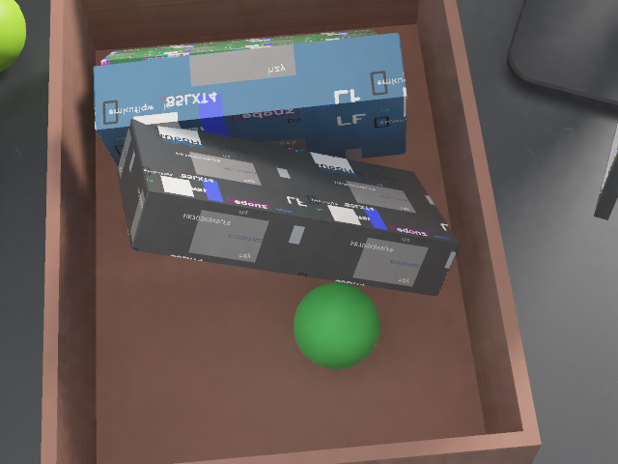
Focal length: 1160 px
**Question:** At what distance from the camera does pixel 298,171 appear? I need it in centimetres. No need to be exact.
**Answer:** 68

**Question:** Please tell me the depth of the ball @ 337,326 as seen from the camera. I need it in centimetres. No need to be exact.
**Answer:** 71

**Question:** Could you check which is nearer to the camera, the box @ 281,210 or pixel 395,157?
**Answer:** box @ 281,210

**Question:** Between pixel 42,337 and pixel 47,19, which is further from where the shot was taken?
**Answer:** pixel 47,19

